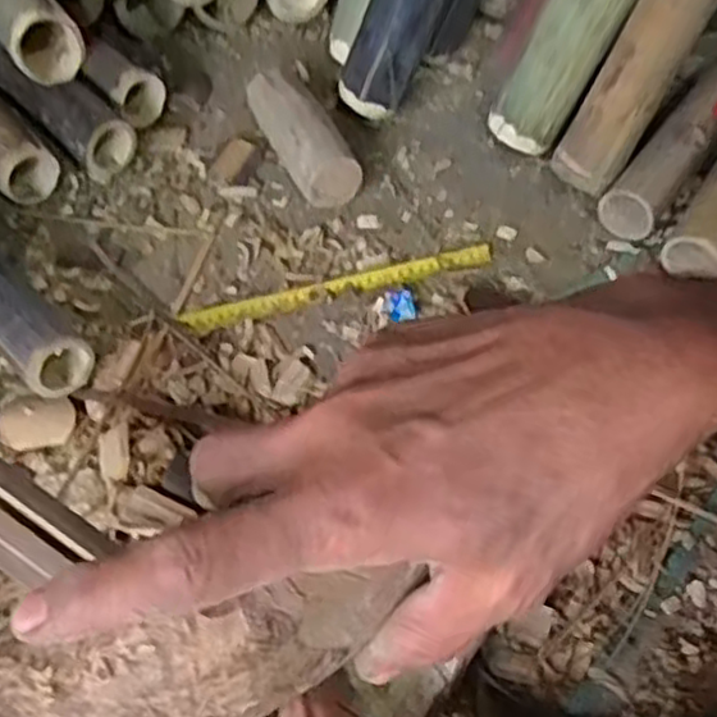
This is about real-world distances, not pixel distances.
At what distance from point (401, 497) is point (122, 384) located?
0.543m

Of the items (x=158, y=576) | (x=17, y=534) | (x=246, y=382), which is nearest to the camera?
(x=158, y=576)

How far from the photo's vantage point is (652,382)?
9.00 inches

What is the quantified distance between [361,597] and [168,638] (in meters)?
0.058

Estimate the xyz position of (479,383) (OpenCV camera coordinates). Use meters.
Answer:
(0.033, 0.007, 0.240)

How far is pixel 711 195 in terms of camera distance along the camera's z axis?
0.824m

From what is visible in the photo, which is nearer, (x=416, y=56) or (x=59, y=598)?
(x=59, y=598)

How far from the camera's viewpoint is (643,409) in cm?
22.7

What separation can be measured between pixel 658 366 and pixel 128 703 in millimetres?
168

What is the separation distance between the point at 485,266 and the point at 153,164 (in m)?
0.348

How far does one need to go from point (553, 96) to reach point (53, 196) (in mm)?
482

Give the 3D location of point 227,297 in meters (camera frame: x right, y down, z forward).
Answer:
(-0.117, -0.052, 0.806)

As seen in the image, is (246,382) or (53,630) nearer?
(53,630)

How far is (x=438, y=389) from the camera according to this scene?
24.4cm

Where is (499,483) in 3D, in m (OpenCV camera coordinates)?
(0.037, 0.033, 0.227)

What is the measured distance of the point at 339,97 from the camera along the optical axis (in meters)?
0.930

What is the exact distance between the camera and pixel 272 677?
0.244 meters

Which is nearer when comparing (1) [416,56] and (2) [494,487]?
(2) [494,487]

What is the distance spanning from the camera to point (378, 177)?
89.2 centimetres

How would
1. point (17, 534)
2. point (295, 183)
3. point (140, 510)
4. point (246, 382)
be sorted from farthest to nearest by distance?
point (295, 183) > point (246, 382) > point (140, 510) > point (17, 534)

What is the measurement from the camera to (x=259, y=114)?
90.2 cm

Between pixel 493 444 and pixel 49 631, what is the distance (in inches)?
5.08

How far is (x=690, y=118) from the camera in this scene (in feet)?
2.811
